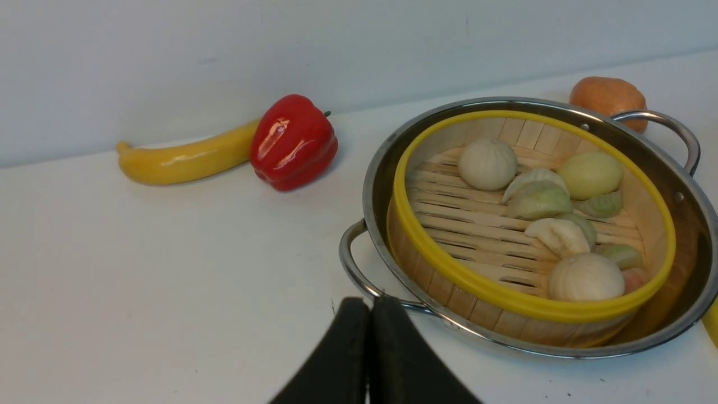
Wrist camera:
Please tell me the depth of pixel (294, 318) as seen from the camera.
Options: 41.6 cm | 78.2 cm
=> 41.6 cm
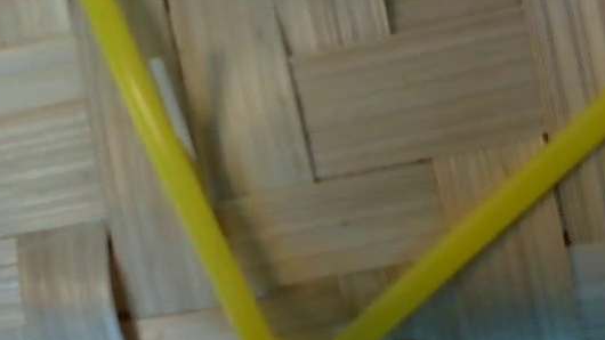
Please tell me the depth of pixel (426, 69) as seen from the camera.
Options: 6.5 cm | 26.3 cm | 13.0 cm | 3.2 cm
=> 13.0 cm
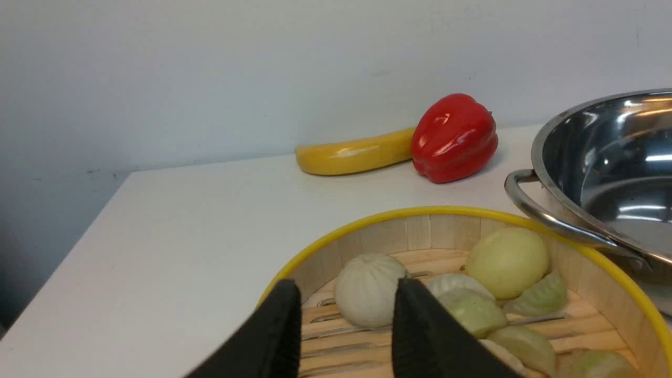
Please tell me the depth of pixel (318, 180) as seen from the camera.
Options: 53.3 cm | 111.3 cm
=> 53.3 cm
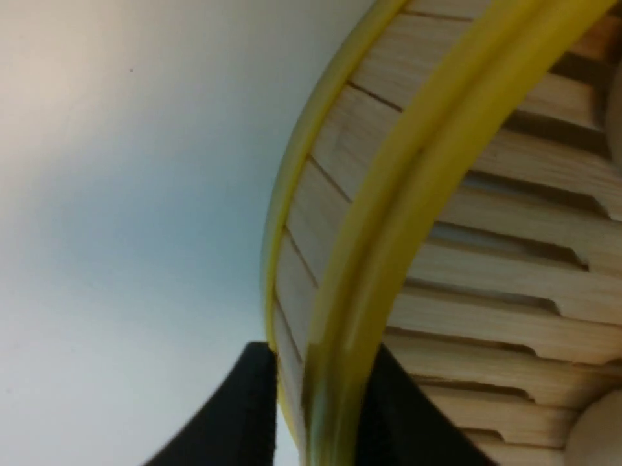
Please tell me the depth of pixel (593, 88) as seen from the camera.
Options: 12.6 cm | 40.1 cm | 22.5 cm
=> 12.6 cm
